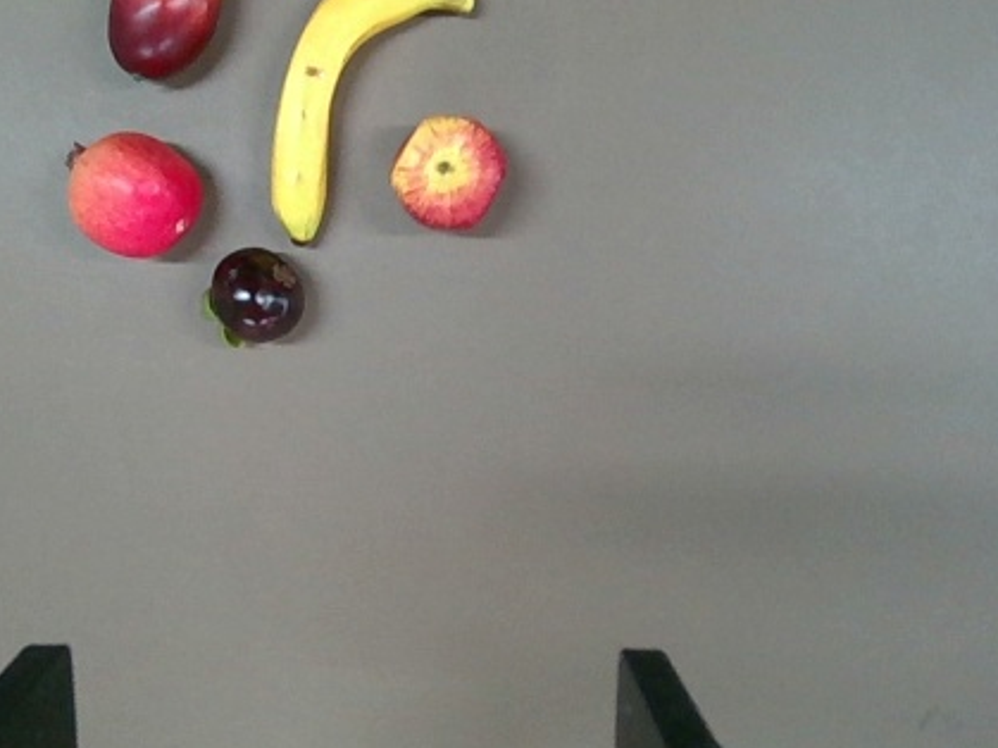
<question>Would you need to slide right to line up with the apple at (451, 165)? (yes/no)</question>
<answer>yes</answer>
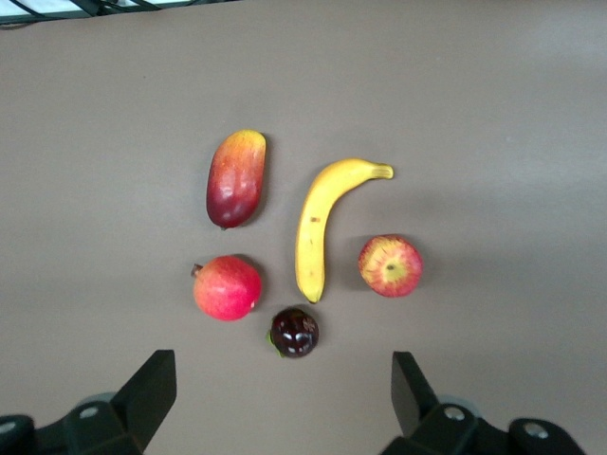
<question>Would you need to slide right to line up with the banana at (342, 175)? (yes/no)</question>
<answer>yes</answer>
